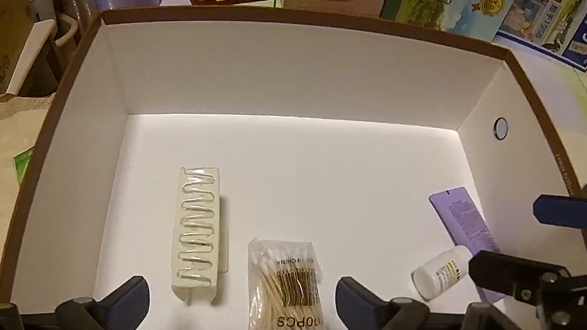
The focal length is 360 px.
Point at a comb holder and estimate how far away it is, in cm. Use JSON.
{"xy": [198, 240], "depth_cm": 22.1}
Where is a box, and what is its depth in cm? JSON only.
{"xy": [98, 96], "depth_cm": 24.3}
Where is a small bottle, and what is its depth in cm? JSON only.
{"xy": [441, 271], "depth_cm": 23.7}
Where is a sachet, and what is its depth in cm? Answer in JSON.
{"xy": [463, 220], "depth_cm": 27.1}
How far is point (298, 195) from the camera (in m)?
0.29
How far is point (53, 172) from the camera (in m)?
0.18
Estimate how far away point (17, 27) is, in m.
0.86
